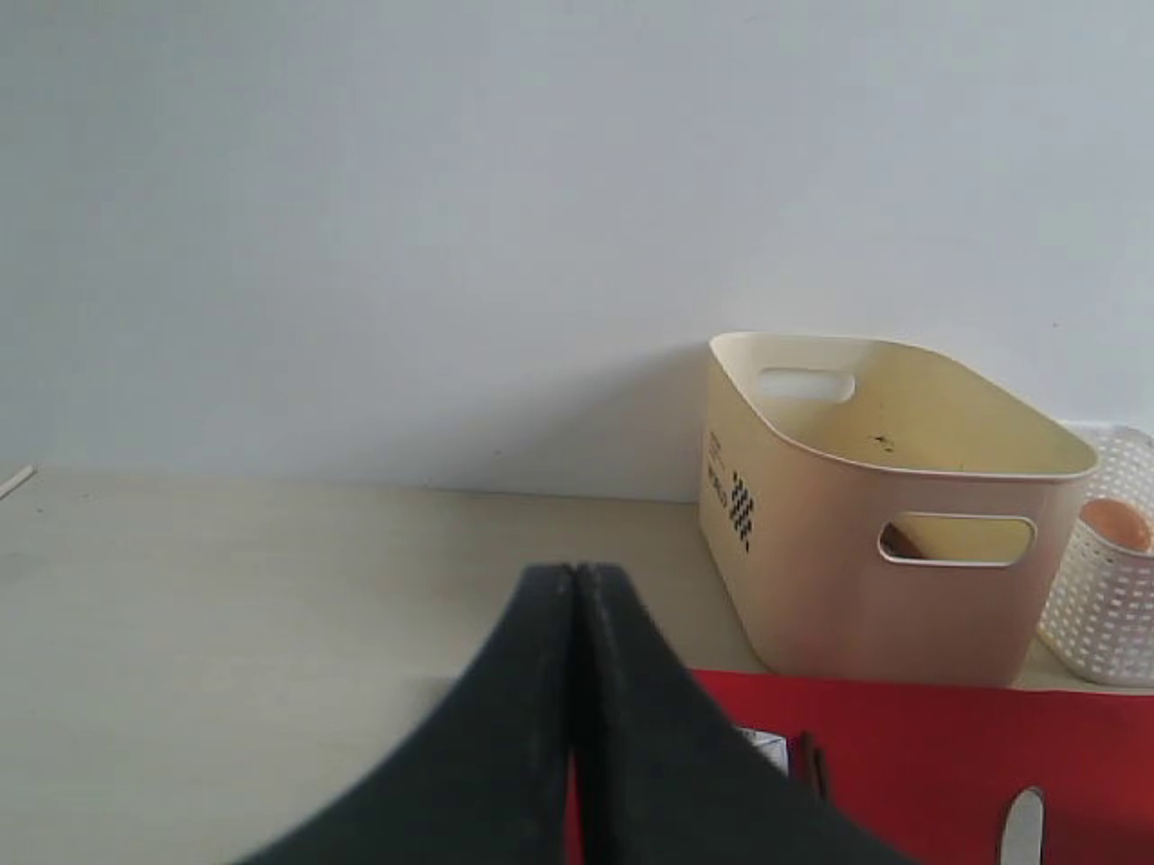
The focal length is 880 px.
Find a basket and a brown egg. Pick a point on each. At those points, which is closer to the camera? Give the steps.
Basket: at (888, 505), depth ≈ 43.1 cm
Brown egg: at (1111, 518), depth ≈ 63.3 cm
Compare the depths: 43.1 < 63.3
Closer: basket
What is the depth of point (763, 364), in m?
0.646
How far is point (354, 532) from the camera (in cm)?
60.6
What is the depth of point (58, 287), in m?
0.604
